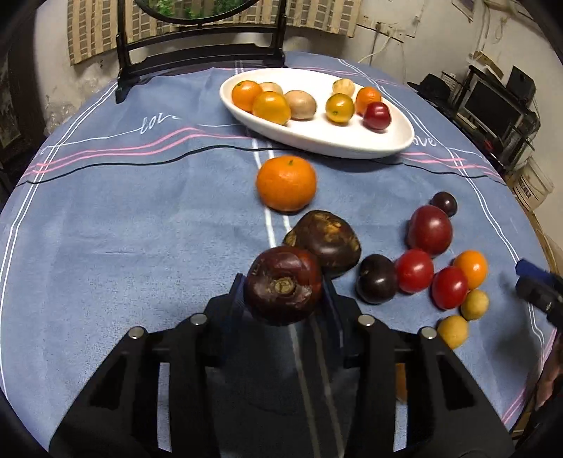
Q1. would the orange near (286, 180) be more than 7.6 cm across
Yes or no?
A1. no

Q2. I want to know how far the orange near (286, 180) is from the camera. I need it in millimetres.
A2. The camera is 142 mm from the orange near (286, 180).

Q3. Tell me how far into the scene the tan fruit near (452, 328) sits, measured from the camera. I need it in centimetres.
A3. It's 9.6 cm away.

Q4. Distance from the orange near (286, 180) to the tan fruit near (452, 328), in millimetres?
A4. Straight line: 153 mm.

